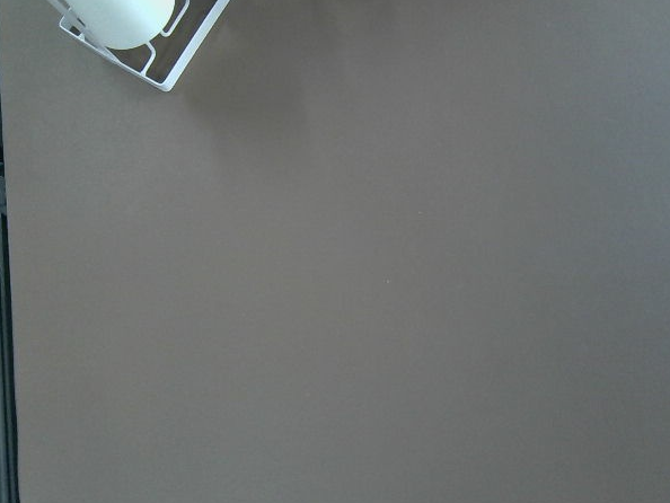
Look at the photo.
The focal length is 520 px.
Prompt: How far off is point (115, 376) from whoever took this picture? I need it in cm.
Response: About 46.1 cm.

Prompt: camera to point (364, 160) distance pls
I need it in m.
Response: About 0.464 m.

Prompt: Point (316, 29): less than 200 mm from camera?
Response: No.

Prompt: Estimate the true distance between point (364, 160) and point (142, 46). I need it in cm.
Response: About 23.9 cm.

